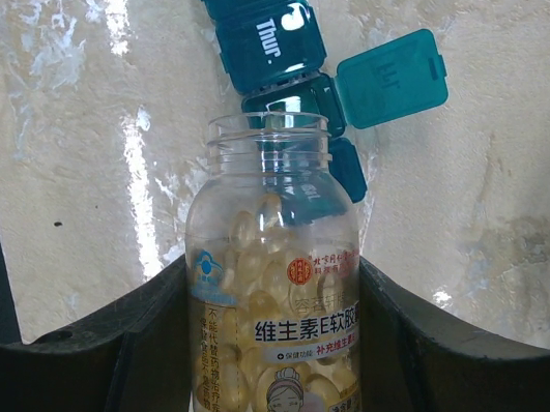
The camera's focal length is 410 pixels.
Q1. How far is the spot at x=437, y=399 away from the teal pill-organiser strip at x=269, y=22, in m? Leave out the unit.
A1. 0.143

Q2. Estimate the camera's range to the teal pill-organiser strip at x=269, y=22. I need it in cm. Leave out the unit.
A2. 16.0

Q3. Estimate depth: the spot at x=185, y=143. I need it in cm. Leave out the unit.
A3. 18.6

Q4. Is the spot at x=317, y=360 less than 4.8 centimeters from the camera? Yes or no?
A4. No.

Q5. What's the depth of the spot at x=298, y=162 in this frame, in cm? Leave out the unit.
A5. 10.9

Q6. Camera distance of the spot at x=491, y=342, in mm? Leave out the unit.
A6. 70

